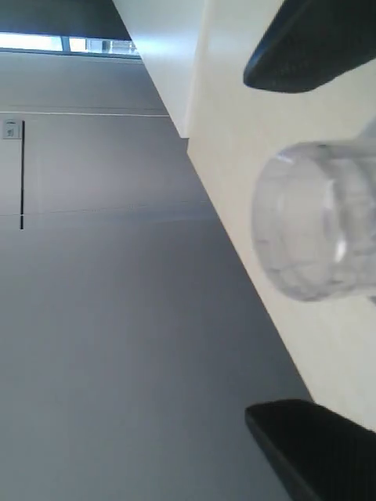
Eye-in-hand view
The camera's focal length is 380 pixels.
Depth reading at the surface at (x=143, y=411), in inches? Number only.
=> 30.4
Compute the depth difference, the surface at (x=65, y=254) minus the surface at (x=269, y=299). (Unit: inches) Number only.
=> 16.7
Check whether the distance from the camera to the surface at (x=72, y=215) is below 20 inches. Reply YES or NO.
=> NO
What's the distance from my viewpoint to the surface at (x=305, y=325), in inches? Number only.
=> 19.9
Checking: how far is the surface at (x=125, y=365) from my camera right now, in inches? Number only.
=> 32.7
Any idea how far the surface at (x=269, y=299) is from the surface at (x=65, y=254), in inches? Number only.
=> 23.8
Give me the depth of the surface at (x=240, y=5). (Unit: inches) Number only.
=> 21.9
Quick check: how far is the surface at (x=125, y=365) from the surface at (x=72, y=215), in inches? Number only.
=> 19.3
